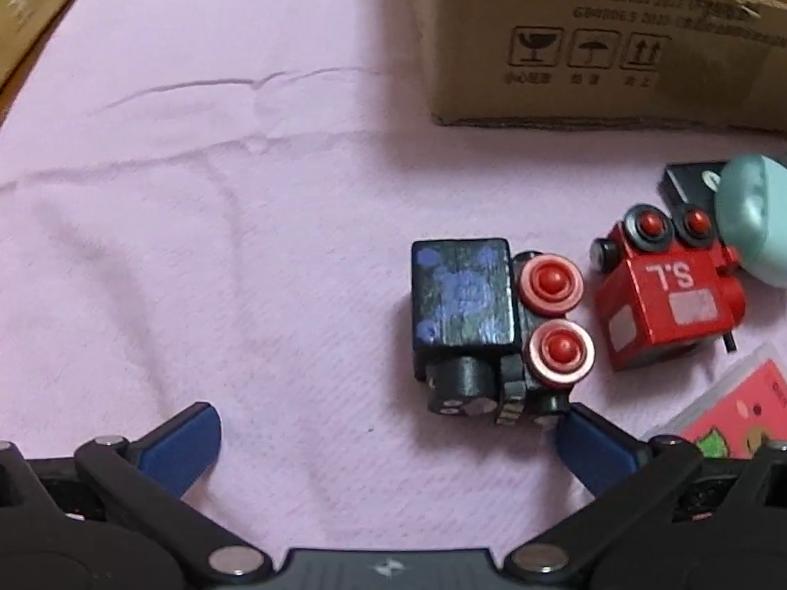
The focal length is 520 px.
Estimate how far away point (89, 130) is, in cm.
21.9
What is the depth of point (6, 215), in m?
0.19
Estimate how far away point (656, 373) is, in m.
0.16
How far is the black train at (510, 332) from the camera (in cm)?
14.4
